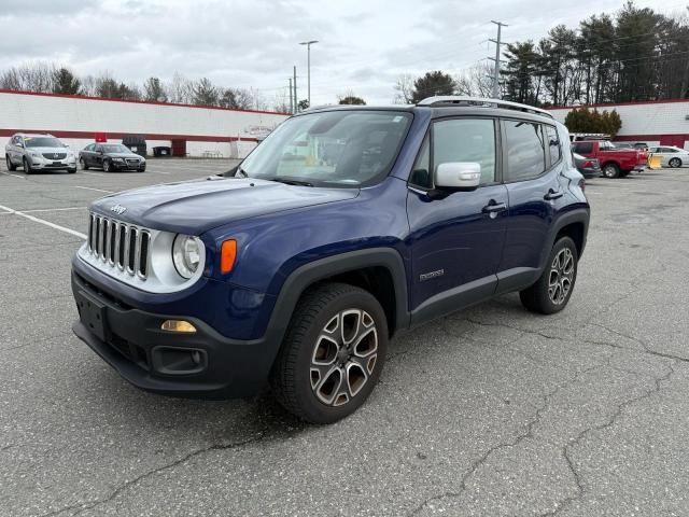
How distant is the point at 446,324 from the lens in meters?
4.45

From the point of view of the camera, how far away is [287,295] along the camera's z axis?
8.19ft

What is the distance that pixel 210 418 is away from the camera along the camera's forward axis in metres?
2.91

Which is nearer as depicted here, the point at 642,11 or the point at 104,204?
the point at 104,204

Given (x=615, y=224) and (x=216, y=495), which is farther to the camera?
(x=615, y=224)

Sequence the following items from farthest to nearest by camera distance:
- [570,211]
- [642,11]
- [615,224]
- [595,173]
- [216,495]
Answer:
1. [642,11]
2. [595,173]
3. [615,224]
4. [570,211]
5. [216,495]

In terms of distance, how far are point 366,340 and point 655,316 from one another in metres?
3.29

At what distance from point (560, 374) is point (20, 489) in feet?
10.3

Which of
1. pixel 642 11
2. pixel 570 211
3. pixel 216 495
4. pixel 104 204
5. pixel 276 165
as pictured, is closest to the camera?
pixel 216 495

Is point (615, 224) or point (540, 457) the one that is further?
point (615, 224)

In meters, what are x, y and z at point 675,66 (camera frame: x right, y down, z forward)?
(37.05, -21.51, 58.81)

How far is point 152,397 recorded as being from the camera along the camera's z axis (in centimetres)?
309

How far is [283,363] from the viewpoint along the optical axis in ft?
8.61

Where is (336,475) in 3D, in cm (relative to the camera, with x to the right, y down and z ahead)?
(-4, 100, 243)

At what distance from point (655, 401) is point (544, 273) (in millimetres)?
1503

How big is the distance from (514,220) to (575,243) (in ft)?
4.63

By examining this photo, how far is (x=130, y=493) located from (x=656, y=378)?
3.25 m

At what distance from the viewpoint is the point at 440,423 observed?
290 centimetres

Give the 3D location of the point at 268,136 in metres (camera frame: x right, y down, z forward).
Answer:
(-0.63, -1.01, 4.34)

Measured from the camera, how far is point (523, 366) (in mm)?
3656

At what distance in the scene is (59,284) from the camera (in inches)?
212

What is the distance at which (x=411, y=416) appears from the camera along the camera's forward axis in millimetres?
2965

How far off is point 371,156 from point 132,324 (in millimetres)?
1706
